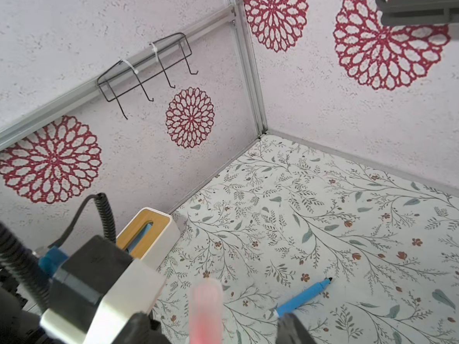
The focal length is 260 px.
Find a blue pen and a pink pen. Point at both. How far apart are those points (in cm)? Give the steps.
Blue pen: pixel (313, 291), depth ≈ 46.6 cm
Pink pen: pixel (210, 317), depth ≈ 11.0 cm
Offset in the image plane ≈ 22.4 cm
Depth offset = 46.6 − 11.0 = 35.6 cm
Distance = √(offset in the image plane² + depth offset²) = √(22.4² + 35.6²) = 42.1 cm
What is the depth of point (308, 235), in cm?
56.2
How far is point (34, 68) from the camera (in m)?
0.521
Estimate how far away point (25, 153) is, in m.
0.560
